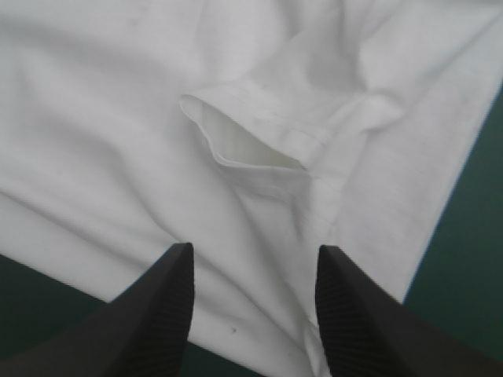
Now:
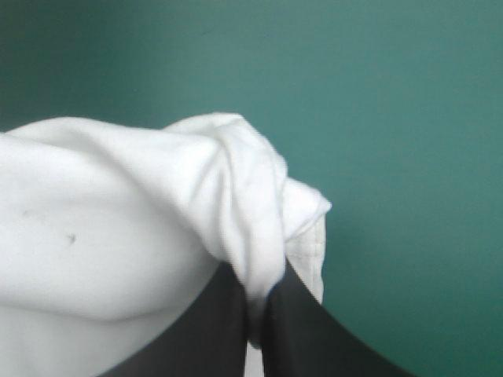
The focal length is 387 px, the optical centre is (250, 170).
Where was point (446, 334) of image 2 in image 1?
out of view
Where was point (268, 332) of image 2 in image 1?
on the gripper
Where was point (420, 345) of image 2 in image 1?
out of view
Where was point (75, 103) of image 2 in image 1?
out of view
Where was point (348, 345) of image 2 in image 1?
on the gripper
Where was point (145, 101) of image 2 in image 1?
out of view
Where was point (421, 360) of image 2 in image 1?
out of view
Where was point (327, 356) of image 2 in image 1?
on the gripper
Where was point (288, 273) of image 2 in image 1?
on the gripper
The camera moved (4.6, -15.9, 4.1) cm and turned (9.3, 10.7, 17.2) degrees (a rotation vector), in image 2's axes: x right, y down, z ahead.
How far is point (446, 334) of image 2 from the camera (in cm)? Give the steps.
Same point in image 1: out of view, so can't triangulate
Depth ~ 17.5 cm
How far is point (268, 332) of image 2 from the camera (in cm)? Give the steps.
Same point in image 1: it moves with the camera, so can't triangulate
Depth ~ 8.8 cm
